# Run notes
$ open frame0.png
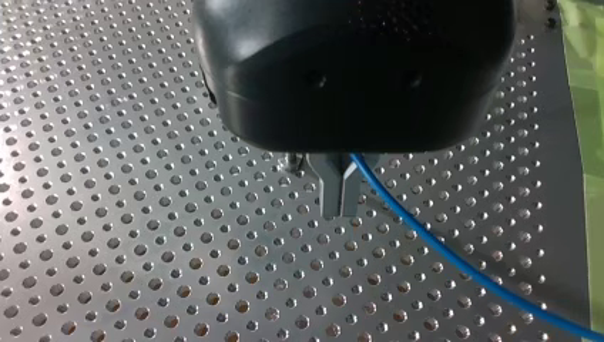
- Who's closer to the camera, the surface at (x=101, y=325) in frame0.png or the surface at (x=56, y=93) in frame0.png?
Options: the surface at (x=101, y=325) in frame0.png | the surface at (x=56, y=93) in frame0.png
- the surface at (x=101, y=325) in frame0.png
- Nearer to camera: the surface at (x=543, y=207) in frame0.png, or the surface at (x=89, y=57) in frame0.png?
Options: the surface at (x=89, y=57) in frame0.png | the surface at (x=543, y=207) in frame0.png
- the surface at (x=543, y=207) in frame0.png
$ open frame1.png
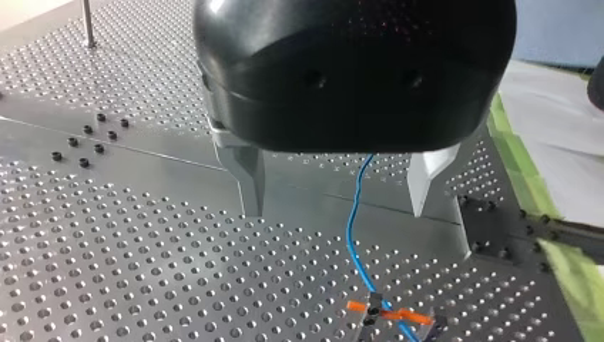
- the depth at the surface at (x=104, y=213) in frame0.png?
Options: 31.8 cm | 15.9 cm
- 31.8 cm
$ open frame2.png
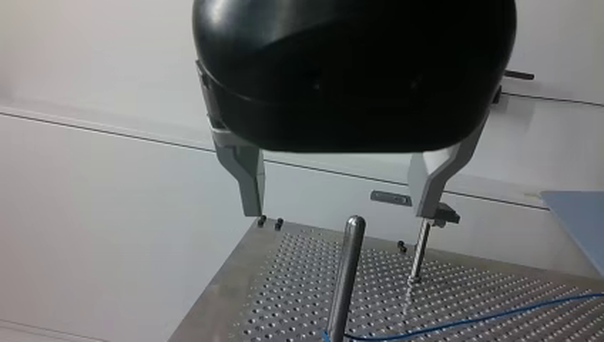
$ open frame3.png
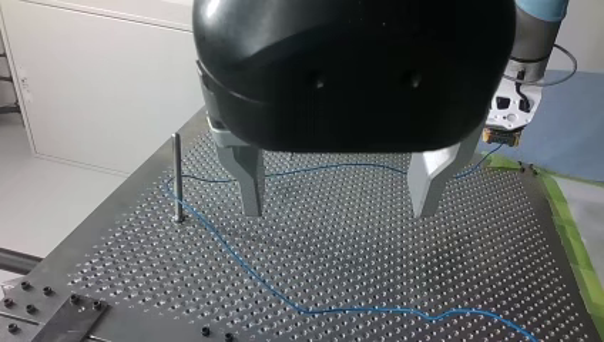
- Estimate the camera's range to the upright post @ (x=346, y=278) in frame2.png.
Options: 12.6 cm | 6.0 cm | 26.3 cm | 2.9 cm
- 26.3 cm
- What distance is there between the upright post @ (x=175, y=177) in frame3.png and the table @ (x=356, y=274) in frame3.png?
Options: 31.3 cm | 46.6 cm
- 31.3 cm
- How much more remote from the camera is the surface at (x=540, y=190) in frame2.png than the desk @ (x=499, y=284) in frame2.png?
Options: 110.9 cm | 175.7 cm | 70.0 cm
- 70.0 cm
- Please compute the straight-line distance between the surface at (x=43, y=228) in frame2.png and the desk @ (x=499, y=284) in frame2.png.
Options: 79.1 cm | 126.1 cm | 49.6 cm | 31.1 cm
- 126.1 cm
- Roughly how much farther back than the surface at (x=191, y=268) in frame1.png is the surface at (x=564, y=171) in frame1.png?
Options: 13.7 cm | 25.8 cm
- 25.8 cm
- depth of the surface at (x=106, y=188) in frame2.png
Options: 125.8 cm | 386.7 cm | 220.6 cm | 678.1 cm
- 125.8 cm
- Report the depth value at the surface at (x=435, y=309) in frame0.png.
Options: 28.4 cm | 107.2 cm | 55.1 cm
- 28.4 cm
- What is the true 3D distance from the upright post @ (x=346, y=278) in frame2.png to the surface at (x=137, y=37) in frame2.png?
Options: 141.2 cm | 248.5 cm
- 141.2 cm
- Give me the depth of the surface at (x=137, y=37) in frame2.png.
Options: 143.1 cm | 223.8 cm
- 143.1 cm
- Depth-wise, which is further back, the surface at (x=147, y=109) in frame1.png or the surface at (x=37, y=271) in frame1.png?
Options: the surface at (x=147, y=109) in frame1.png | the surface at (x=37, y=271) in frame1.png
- the surface at (x=147, y=109) in frame1.png
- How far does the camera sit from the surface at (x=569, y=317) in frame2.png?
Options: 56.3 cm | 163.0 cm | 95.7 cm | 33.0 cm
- 56.3 cm
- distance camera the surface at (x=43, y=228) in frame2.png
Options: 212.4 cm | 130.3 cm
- 130.3 cm
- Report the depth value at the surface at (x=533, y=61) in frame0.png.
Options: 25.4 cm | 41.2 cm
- 41.2 cm
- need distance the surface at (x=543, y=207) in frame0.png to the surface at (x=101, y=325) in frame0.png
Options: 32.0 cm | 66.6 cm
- 32.0 cm
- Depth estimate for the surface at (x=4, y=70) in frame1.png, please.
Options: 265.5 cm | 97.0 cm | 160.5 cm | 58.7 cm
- 58.7 cm
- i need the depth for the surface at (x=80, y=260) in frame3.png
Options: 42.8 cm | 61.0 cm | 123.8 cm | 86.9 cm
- 61.0 cm
